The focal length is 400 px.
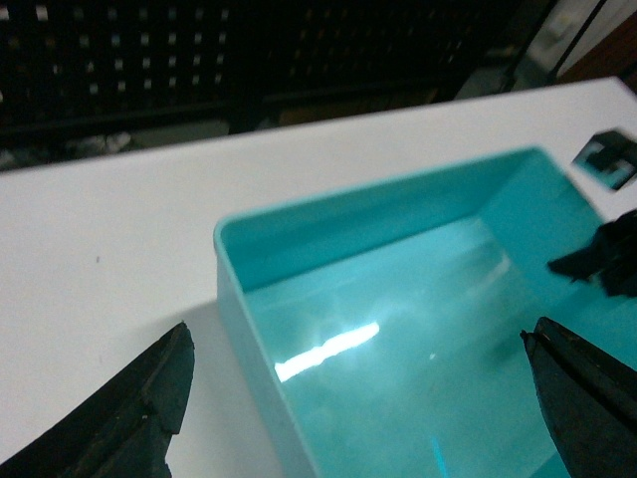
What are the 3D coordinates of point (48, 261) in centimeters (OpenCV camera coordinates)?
(-20.3, 0.9, 29.1)

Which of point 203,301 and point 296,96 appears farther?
point 296,96

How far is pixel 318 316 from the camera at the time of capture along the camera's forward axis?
1.055 feet

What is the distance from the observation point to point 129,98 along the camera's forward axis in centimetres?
59.4

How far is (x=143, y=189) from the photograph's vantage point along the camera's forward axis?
0.354m

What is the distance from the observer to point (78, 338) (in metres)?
0.269

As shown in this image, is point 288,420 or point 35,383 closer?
point 288,420

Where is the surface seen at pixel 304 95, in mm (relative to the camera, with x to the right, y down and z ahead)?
(-46, -288, 757)

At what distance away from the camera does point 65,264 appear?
11.55 inches

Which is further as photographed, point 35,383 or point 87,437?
point 35,383

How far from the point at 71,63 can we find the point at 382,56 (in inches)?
21.05

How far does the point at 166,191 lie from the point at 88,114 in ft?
1.090

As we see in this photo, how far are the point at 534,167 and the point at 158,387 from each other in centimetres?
38.4

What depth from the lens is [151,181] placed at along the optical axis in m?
0.363

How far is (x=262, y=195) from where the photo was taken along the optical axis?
1.255ft

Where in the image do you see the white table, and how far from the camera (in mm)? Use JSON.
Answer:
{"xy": [109, 229], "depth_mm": 319}

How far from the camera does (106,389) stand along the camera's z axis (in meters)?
0.074

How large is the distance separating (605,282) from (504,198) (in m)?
0.122
